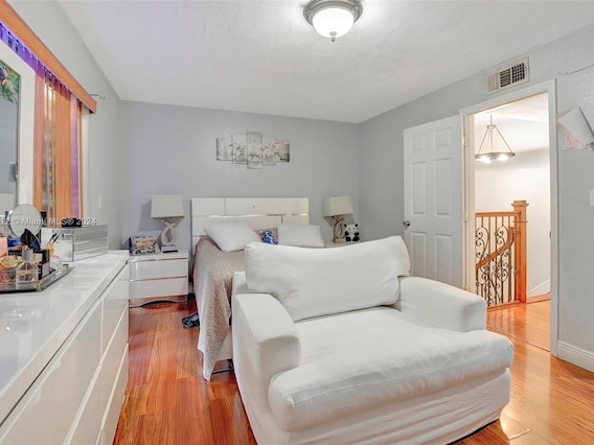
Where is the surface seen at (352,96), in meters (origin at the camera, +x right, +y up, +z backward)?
(0.66, 1.48, -3.76)

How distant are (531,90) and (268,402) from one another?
9.80 ft

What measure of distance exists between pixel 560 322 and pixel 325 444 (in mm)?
2229

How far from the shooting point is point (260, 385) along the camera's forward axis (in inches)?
51.5

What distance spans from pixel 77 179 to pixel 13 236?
1191 millimetres

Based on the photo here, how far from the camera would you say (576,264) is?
91.5 inches

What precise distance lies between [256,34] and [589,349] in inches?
128

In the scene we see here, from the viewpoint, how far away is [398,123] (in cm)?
411

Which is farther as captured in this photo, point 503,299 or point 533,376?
point 503,299

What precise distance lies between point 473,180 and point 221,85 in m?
2.73

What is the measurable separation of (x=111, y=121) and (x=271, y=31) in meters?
2.08

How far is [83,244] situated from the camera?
1.76 meters

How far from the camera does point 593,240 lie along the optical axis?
222cm

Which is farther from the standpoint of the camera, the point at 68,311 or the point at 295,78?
the point at 295,78

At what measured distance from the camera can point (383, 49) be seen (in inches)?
102

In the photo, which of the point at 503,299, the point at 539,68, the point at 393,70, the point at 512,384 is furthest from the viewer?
the point at 503,299

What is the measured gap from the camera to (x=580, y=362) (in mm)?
2275

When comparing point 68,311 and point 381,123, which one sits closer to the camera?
point 68,311

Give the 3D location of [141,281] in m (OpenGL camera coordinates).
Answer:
(-1.72, -0.65, -3.55)

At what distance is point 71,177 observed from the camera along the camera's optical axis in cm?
224

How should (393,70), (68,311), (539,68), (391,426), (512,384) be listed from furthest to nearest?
(393,70) > (539,68) > (512,384) > (391,426) > (68,311)

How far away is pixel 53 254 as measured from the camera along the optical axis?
1577mm

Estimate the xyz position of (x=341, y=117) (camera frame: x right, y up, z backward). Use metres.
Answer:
(0.65, 1.54, -4.67)
